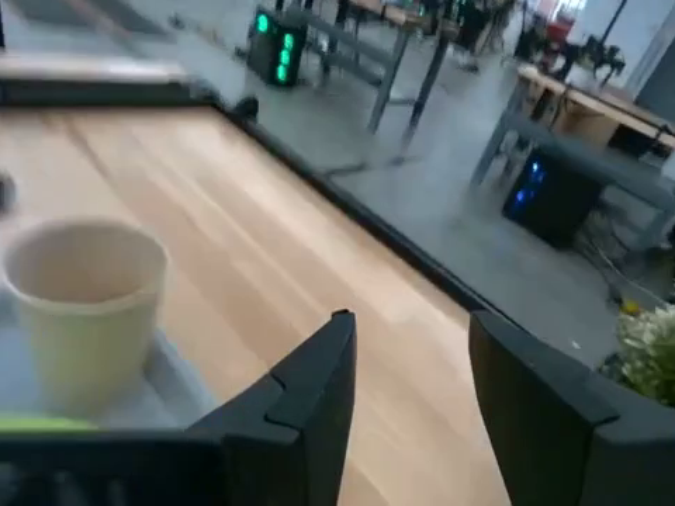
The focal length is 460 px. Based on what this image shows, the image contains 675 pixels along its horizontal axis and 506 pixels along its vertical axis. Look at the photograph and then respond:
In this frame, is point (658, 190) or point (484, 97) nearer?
point (658, 190)

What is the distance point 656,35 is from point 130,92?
442.3 centimetres

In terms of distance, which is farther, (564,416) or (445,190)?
(445,190)

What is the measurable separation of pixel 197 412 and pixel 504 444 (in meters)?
0.271

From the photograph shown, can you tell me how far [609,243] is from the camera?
288.4 centimetres

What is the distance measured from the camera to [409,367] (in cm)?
41.5

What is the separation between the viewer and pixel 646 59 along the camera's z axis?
11.946 feet

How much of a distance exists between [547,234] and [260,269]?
2617 millimetres

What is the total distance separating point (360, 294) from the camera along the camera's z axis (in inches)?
19.06

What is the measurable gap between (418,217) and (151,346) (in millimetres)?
2276

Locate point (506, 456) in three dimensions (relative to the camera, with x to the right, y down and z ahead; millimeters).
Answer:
(32, 38, 83)

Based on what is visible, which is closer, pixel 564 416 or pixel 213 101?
pixel 564 416

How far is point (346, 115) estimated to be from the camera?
3542 millimetres

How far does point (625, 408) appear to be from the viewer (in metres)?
0.060

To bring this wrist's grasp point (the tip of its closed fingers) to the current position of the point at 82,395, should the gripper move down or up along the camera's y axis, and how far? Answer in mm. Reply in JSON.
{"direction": "down", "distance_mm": 69}

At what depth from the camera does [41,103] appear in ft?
2.043

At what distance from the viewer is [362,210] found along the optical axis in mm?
610

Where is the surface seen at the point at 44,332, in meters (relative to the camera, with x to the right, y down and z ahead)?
(-0.154, 0.042, 0.253)

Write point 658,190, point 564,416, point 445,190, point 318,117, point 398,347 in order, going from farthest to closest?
point 318,117
point 445,190
point 658,190
point 398,347
point 564,416

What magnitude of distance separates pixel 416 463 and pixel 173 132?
0.556m

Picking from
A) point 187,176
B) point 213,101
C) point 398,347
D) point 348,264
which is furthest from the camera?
point 213,101

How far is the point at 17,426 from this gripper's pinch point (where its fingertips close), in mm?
268

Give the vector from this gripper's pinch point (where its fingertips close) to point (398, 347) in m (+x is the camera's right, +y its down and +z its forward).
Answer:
(0.039, 0.072, 0.326)

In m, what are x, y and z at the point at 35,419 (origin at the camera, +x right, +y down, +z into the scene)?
(-0.177, 0.098, 0.284)

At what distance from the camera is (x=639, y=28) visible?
3.647 m

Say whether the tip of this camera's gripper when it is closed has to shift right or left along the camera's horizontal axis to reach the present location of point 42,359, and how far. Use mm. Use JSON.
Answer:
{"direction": "left", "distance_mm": 187}

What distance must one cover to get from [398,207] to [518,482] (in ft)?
8.249
